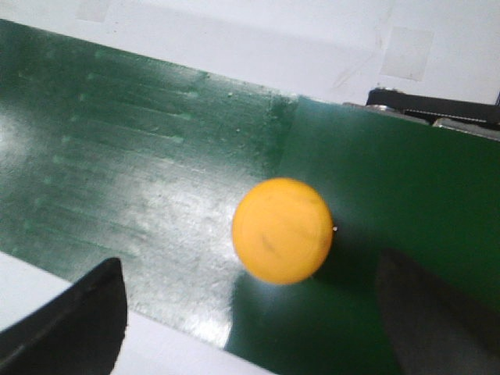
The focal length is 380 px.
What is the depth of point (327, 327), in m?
0.20
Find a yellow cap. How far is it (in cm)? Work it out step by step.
Position in the image: (282, 230)
Endpoints: (265, 281), (298, 181)
Span in pixels = sqrt((298 - 265)^2 + (281 - 181)^2) = 105 px
Actual span ≈ 4.2 cm
Depth = focal length * actual span / span in pixels = 380 * 4.2 / 105 = 15.2 cm
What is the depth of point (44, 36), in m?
0.27
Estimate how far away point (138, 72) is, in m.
0.25
